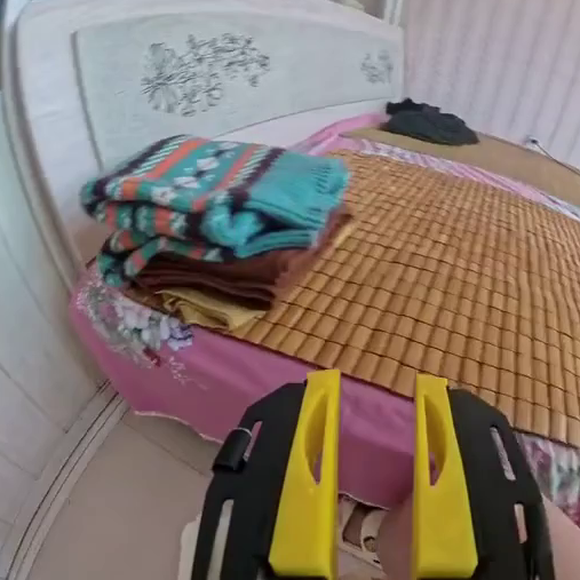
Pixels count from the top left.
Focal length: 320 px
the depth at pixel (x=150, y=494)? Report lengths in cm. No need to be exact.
around 79 centimetres
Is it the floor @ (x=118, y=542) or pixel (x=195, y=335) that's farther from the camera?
the floor @ (x=118, y=542)
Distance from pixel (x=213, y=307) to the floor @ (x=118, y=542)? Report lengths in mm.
around 811 millimetres
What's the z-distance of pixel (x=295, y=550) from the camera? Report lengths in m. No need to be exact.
around 0.05 metres
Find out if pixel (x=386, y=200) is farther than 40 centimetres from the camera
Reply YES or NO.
YES
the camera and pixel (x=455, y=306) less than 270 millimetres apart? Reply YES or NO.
NO
